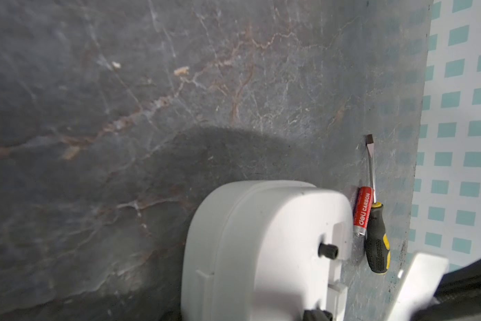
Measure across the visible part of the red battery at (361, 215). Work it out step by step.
Physical size ≈ 4.9 cm
Opposite edges: (358, 234), (368, 186)
Size in the image = √((368 − 358)² + (234 − 186)²) = 49 px
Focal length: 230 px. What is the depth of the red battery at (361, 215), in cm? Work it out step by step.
Depth = focal length × physical size ÷ size in the image = 230 × 4.9 ÷ 49 = 23.0 cm
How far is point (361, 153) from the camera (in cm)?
24.3
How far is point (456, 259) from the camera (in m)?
0.534
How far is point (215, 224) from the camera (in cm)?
9.0
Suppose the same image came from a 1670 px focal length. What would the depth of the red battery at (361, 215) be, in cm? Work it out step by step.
Depth = focal length × physical size ÷ size in the image = 1670 × 4.9 ÷ 49 = 167.0 cm
